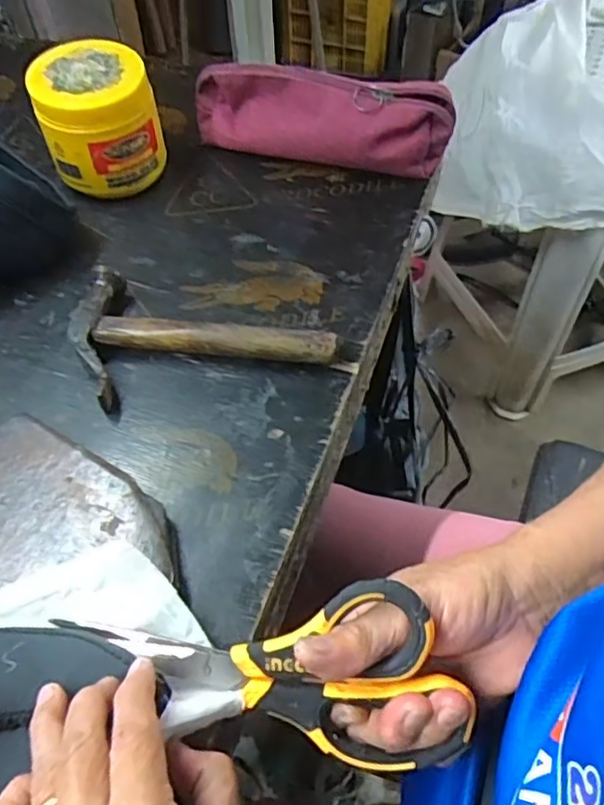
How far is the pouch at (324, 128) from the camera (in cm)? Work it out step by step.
Endpoints: (194, 100), (454, 129)
Real size: about 23.0 cm
Size in pixels = sqrt((454 - 194)^2 + (129 - 100)^2) = 262 px
Focal length: about 630 px
Depth = focal length * real size / size in pixels = 630 * 23.0 / 262 = 55.3 cm
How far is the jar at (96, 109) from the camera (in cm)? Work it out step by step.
Endpoints: (74, 40), (126, 198)
Real size: about 14.0 cm
Size in pixels = sqrt((126 - 74)^2 + (198 - 40)^2) = 166 px
Depth = focal length * real size / size in pixels = 630 * 14.0 / 166 = 53.1 cm
